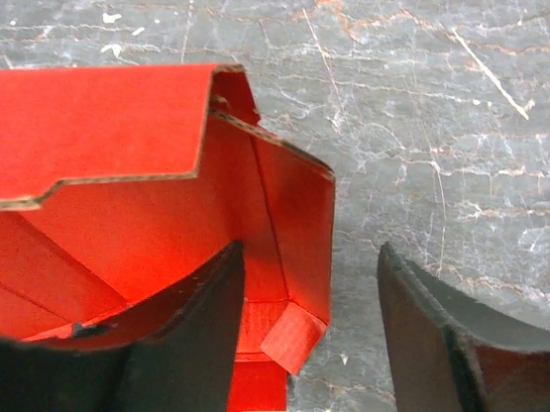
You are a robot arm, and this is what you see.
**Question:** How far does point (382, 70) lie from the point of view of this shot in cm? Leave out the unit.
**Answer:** 23.7

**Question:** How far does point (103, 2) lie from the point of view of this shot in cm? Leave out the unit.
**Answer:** 28.1

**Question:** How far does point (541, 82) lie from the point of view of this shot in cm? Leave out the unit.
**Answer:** 22.1

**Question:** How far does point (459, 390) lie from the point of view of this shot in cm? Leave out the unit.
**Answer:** 6.2

